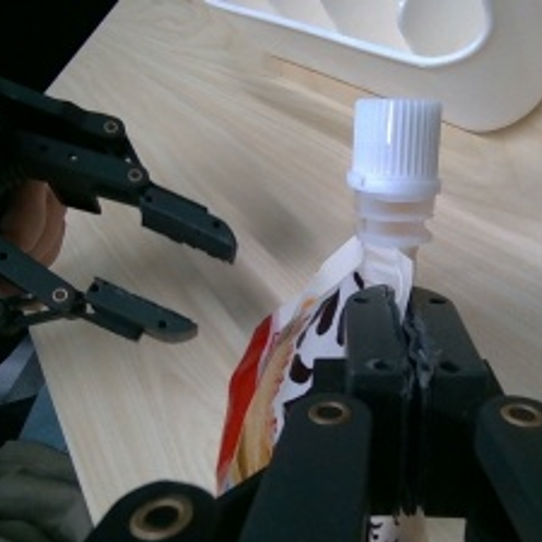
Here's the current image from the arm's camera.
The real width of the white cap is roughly 1.7 centimeters.
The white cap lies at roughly 10.2 centimeters from the camera.
